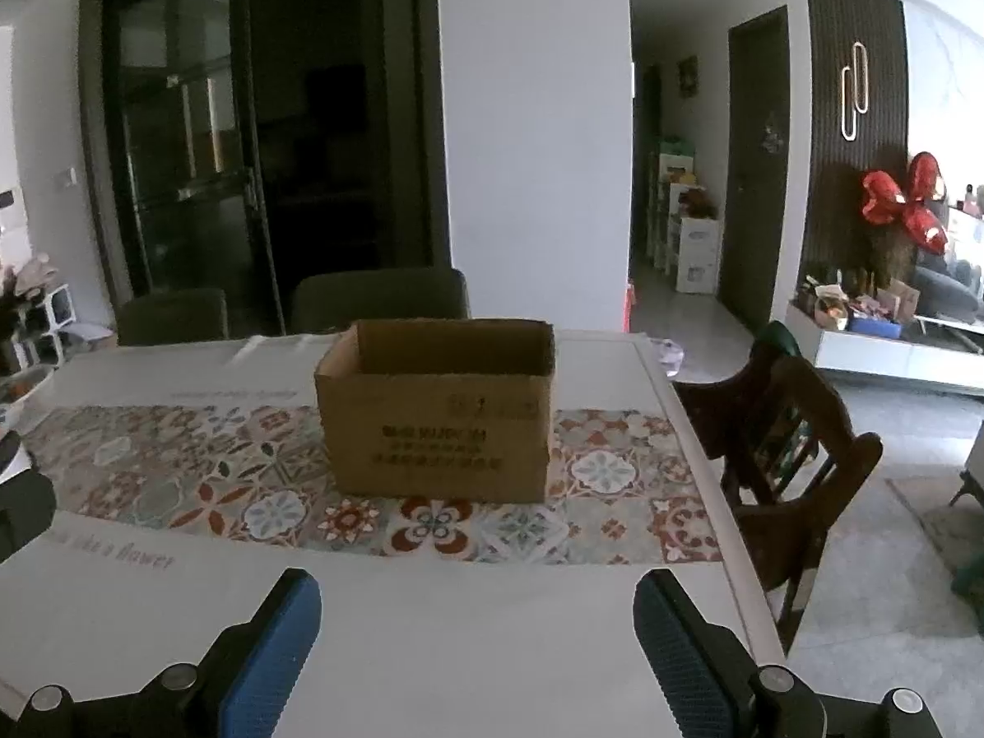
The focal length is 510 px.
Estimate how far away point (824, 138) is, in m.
1.747
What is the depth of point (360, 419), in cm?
49.2
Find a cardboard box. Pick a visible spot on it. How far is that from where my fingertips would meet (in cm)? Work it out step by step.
Where the fingertips would meet: at (481, 575), depth ≈ 12.9 cm
Cardboard box: at (430, 408), depth ≈ 47.5 cm
Forward = object depth - fingertip depth = 47.5 - 12.9 = 34.6 cm
Right of the fingertips ≈ -4.5 cm
Down from the fingertips ≈ -6.2 cm
Total distance = √(forward² + right² + down²) = √(34.6² + (-4.5)² + (-6.2)²) = 35.4 cm
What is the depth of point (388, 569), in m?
0.457
